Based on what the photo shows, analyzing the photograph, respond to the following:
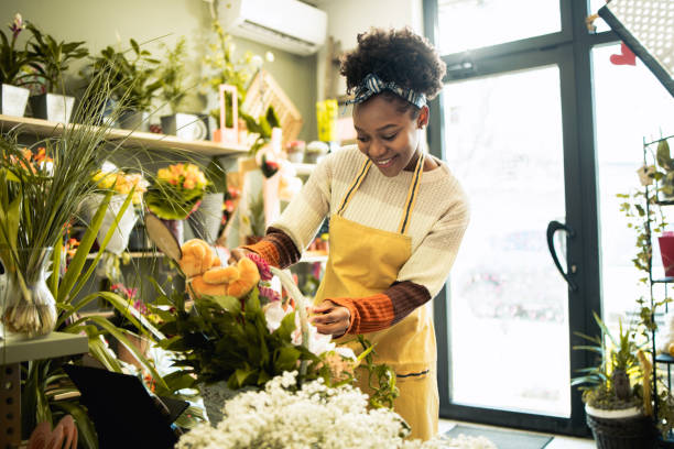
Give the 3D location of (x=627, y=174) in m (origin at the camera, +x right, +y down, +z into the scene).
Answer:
(1.59, -0.27, 3.11)

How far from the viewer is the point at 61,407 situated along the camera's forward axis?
1.07 metres

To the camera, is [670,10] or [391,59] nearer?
[391,59]

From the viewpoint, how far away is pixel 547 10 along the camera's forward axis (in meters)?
3.31

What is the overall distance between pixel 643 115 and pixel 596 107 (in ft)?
0.79

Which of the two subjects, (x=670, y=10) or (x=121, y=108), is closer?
(x=121, y=108)

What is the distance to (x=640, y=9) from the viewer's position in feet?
5.88

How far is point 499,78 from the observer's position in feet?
11.5

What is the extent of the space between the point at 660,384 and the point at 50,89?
322cm

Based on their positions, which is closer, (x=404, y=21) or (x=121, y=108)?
(x=121, y=108)

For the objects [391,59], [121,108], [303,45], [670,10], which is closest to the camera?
[121,108]

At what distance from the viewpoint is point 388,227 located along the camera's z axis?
4.82 feet

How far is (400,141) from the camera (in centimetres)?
135

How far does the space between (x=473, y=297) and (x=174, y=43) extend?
2369mm

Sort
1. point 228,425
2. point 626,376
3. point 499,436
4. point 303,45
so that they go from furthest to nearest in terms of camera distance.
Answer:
point 303,45, point 499,436, point 626,376, point 228,425

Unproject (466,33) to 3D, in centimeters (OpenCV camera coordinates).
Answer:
(83, -122, 364)

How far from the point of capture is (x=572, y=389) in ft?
10.5

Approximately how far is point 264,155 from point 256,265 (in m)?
2.22

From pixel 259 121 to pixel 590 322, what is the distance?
7.19 ft

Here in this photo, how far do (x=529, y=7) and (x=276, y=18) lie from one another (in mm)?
1559

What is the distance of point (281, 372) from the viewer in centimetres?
83

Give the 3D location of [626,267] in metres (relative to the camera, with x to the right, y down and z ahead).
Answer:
(1.57, 0.24, 3.08)

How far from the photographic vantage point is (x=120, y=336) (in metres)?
1.11
